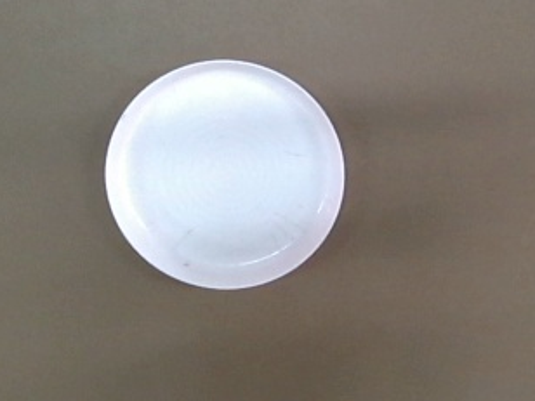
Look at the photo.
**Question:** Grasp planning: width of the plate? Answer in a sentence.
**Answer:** My estimate is 18.4 centimetres.

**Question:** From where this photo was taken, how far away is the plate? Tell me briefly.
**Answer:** 54.3 centimetres, roughly.

